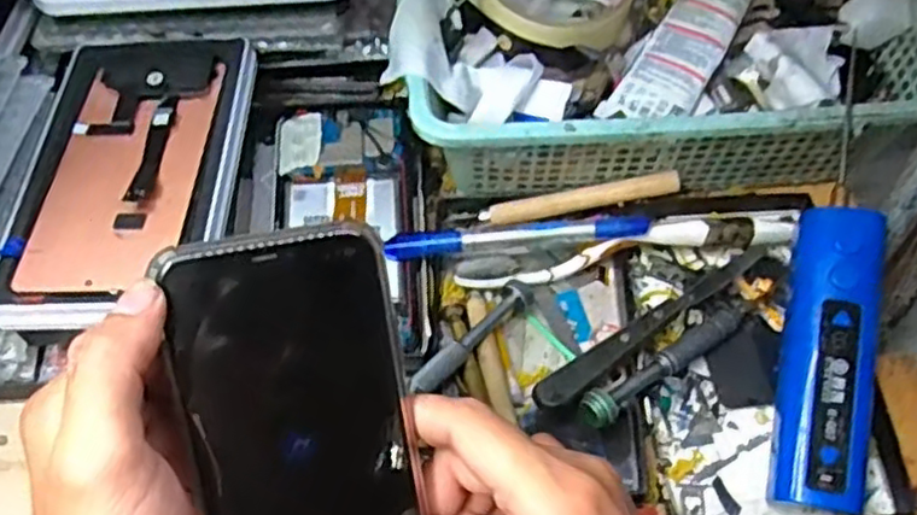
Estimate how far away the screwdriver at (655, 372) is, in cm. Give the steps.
Edges: (582, 419), (751, 312)
Actual size across the view ≈ 9.6 cm
Size in pixels = √((751 - 582)² + (419 - 312)²) = 200 px
Focal length ≈ 780 px
Distance from the camera = focal length · actual size / size in pixels = 780 · 9.6 / 200 = 37.4 cm
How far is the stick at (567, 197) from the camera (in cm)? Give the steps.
Edges: (478, 219), (680, 181)
Actual size across the view ≈ 11.3 cm
Size in pixels = √((680 - 478)² + (219 - 181)²) = 206 px
Distance from the camera = focal length · actual size / size in pixels = 780 · 11.3 / 206 = 42.8 cm
